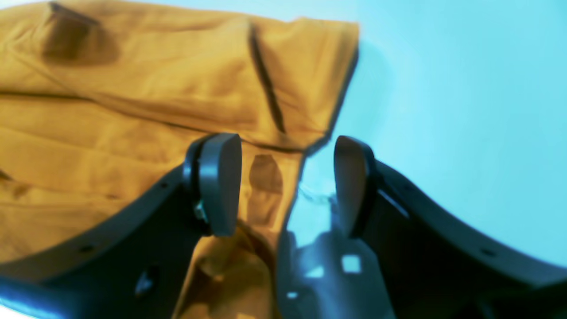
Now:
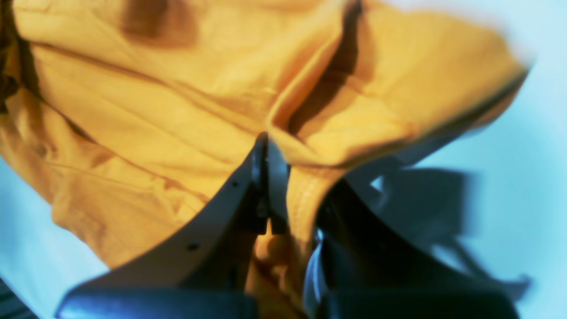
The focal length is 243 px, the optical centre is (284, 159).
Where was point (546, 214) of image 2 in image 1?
[382, 134]
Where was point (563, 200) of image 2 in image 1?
[389, 122]
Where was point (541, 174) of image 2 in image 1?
[370, 107]
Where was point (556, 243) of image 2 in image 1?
[394, 154]
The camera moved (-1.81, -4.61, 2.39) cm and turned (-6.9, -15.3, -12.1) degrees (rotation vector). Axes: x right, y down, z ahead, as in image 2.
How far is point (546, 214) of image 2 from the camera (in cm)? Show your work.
Same point in image 1: (382, 134)
Lens distortion: too large to triangulate
Depth ≈ 12.3 cm
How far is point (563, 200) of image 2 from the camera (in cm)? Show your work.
Same point in image 1: (389, 122)
Lens distortion: too large to triangulate
Depth ≈ 12.1 cm
